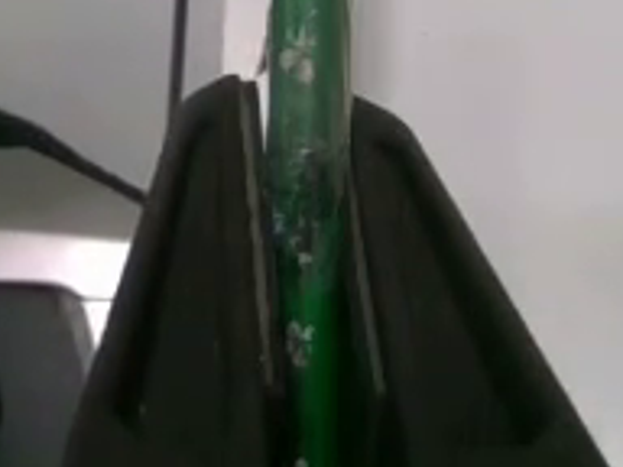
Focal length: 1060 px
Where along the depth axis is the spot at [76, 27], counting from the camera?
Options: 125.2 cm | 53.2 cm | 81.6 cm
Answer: 81.6 cm
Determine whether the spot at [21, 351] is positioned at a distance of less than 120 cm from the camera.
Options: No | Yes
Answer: Yes
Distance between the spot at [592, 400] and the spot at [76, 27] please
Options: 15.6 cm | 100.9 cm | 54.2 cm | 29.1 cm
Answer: 54.2 cm
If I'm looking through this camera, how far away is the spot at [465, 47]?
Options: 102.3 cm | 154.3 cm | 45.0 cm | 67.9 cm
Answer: 45.0 cm
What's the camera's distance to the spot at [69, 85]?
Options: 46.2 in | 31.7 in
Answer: 31.7 in
